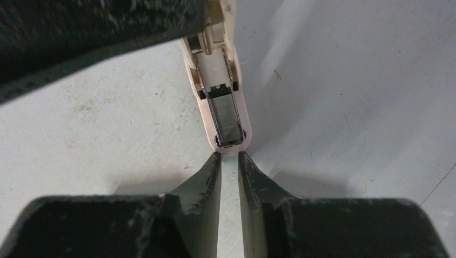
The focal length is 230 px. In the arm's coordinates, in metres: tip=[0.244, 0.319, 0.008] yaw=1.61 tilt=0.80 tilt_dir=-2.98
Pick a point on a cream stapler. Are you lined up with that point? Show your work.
Cream stapler: at (221, 102)
Spot straight below the gripper: (229, 156)
Error right in the image ≈ -0.002 m
Error up in the image ≈ 0.034 m
Image right, in the arm's axes = (cos(yaw), sin(yaw)) = (cos(1.61), sin(1.61)) = (-0.039, 0.999)
Image up, in the arm's axes = (-sin(yaw), cos(yaw)) = (-0.999, -0.039)
Move = error right × image right + error up × image up = -0.002 × (-0.039, 0.999) + 0.034 × (-0.999, -0.039) = (-0.034, -0.003) m
New position = tip + move = (0.244, 0.319) + (-0.034, -0.003) = (0.210, 0.316) m
Length of the move = √((-0.034)² + (-0.003)²) = 0.034 m
Lined up (within 0.02 m)? 0.034 ≥ 0.02, so no
